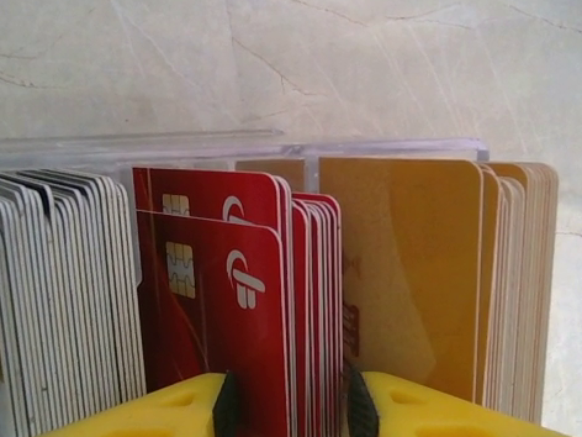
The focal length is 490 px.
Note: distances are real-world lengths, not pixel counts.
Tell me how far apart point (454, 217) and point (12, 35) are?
0.374ft

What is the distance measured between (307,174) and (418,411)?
47 mm

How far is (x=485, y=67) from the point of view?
0.16m

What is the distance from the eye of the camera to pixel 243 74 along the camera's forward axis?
13.9 cm

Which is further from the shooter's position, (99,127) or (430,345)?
(99,127)

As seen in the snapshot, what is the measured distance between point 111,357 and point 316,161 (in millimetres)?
52

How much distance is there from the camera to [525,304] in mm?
82

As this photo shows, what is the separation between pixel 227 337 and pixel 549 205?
6.1 cm

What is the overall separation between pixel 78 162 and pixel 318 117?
7.0cm

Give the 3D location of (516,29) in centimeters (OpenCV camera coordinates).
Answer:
(7.7, -6.5, 16.6)

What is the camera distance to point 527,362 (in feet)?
0.28

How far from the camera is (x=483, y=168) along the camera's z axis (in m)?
0.08

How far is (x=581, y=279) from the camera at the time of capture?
0.641ft

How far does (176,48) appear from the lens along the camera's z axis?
13.2cm

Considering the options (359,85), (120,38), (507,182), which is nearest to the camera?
(507,182)

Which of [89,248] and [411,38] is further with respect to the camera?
[411,38]

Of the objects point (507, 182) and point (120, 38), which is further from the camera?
point (120, 38)

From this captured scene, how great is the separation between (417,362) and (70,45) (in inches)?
4.43

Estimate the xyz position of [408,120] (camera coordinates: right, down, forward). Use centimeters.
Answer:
(3.8, -3.2, 15.8)

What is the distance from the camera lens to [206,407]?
0.07 metres

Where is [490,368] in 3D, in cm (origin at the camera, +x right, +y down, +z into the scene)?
(3.3, 2.4, 7.9)

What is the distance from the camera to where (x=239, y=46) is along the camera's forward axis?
0.450 feet

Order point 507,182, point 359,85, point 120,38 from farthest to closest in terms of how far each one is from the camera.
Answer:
point 359,85 > point 120,38 > point 507,182
